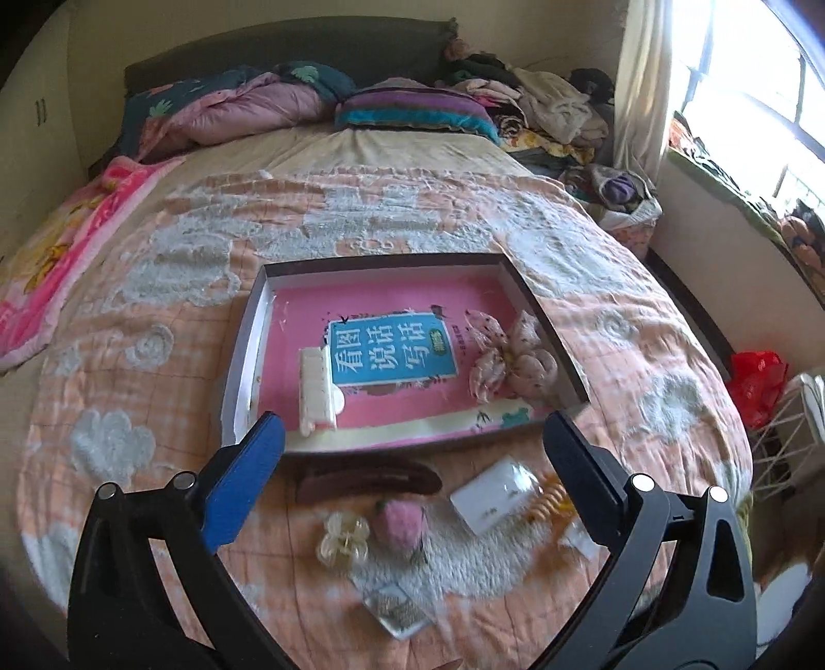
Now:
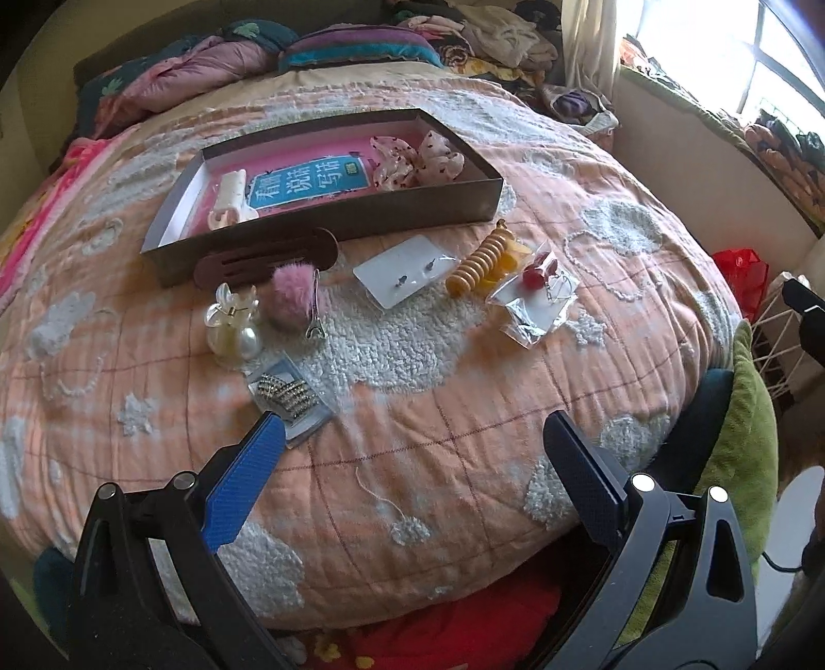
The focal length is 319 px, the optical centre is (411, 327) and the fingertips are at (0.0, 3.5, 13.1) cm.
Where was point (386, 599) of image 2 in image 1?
out of view
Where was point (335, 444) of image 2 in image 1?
[430, 633]
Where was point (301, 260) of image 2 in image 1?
[408, 495]
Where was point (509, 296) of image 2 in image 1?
[574, 532]
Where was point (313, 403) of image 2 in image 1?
[419, 617]
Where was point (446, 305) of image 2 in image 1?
[521, 526]
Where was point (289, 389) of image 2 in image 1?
[400, 608]
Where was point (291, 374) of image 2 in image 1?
[401, 597]
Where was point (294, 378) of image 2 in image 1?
[404, 600]
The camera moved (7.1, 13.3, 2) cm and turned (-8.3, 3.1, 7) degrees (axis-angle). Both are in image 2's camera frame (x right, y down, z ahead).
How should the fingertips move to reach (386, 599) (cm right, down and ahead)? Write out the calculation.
In image 1: out of view, so can't triangulate
Estimated depth ≈ 14.1 cm
Right of the camera ≈ -1.5 cm
Down from the camera ≈ 16.6 cm
From the fingertips = (right, down, depth) - fingertips = (-1.5, 16.6, 14.1) - (0.0, 3.5, 13.1) = (-1.5, 13.1, 1.0) cm
If I closed now, would that point be between the fingertips? no
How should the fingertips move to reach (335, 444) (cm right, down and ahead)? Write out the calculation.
In image 1: (430, 633)
Lens distortion: too large to triangulate
Estimated depth ≈ 16.0 cm
Right of the camera ≈ -4.1 cm
Down from the camera ≈ 6.3 cm
From the fingertips = (right, down, depth) - fingertips = (-4.1, 6.3, 16.0) - (0.0, 3.5, 13.1) = (-4.1, 2.8, 2.9) cm
If I closed now, would that point be between the fingertips? no
